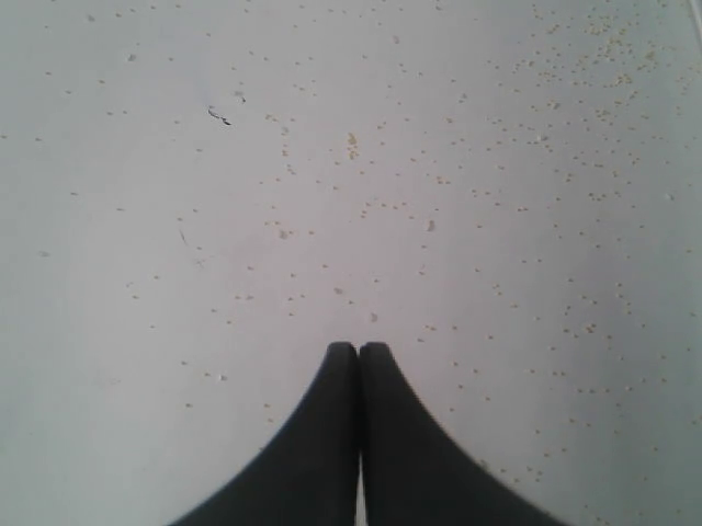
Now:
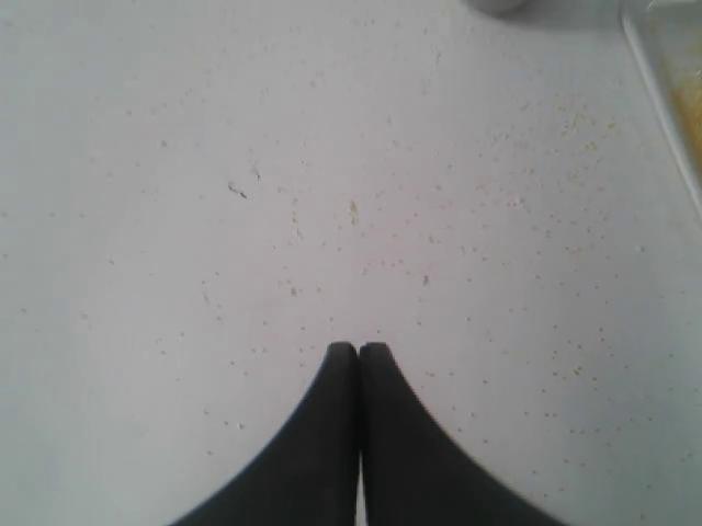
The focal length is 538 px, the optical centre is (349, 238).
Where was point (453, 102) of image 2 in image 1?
[472, 19]
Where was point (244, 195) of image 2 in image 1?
[227, 122]
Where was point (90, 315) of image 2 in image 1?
[52, 253]
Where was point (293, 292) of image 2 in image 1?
[282, 234]
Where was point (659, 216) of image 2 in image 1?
[694, 161]
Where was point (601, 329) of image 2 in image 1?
[620, 285]
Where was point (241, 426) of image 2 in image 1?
[223, 380]
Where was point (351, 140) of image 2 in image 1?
[352, 61]
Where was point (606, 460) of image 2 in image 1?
[614, 424]
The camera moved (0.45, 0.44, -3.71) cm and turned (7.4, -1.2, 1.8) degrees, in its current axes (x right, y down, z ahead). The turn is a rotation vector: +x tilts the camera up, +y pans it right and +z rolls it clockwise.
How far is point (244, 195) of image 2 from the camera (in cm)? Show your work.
Match in image 1: (227, 122)
Lens distortion: small
Without the rotation = (227, 122) rotated by (-7.4, 1.2, -1.8) degrees = (239, 197)
Disparity in x = 239 - 244 = -5 px, too small to triangulate
Depth by eye ≈ 34.4 cm
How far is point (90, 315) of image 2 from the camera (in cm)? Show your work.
Match in image 1: (52, 253)
Lens distortion: small
Without the rotation = (52, 253) rotated by (-7.4, 1.2, -1.8) degrees = (64, 332)
Disparity in x = 64 - 90 = -26 px
Pixels from centre = 64 - 349 = -285 px
Depth = (focal length × move right - pixels from centre × move ahead) / disparity = (538 × 0.45 - (-285) × (-3.71)) / (-26) = (242.1 - 1057.35) / (-26) = -815.25 / (-26) = 31.4 cm
